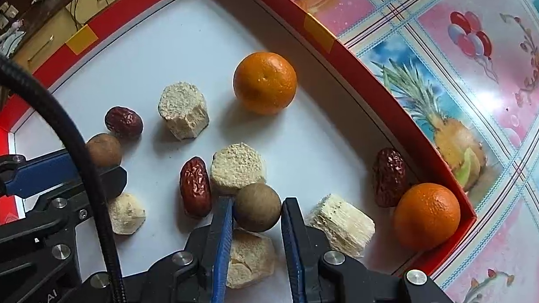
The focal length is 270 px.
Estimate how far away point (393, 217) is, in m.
0.117
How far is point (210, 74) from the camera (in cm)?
17.0
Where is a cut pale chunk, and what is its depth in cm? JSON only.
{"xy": [183, 104], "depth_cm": 14.2}
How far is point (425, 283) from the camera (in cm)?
5.9
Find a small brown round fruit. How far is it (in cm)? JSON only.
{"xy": [258, 206], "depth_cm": 11.4}
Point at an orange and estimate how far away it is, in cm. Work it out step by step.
Location: (263, 78)
Edge pixels: (233, 83), (296, 83)
Size in the image = 296 - 233 = 63 px
Physical size: about 3.3 cm
Distance from the camera = focal length * physical size / size in the image = 270 * 3.3 / 63 = 14.1 cm
